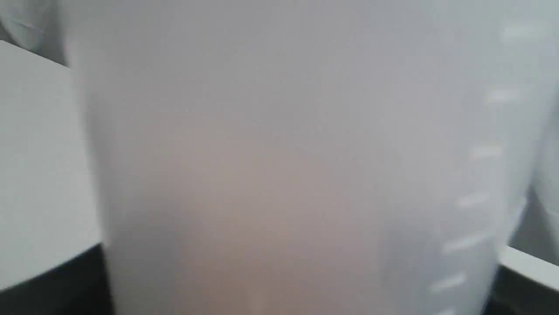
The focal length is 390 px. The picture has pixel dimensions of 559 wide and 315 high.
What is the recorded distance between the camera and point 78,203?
33.4 cm

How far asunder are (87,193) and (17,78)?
30.1 centimetres

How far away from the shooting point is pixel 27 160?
1.259 feet

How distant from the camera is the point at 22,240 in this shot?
295mm

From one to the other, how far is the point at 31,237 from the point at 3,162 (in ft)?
0.413

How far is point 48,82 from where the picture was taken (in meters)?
0.538

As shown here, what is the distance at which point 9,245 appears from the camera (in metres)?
0.290

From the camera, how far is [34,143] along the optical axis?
409 mm

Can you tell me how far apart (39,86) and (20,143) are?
144 mm

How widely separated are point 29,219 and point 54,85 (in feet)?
0.906

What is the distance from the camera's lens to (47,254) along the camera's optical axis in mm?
284

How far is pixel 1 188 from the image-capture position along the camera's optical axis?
1.133ft

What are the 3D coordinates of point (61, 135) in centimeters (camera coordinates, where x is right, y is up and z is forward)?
(-23.4, 1.3, 42.1)

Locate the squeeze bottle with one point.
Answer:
[284,153]

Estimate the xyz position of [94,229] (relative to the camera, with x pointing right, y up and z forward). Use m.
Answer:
(-0.146, -0.064, 0.309)
